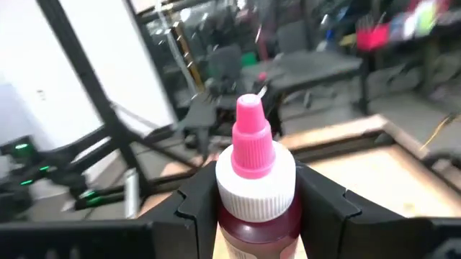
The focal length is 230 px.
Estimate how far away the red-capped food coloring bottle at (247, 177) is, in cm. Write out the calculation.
Physical size ≈ 2.6 cm
Edges: (216, 179), (296, 174)
Size in pixels = √((296 - 216)² + (179 - 174)²) = 80 px
Depth = focal length × physical size / size in pixels = 230 × 2.6 / 80 = 7.5 cm
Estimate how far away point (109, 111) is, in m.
0.655
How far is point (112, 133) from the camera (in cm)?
68.3
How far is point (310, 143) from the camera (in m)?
0.756
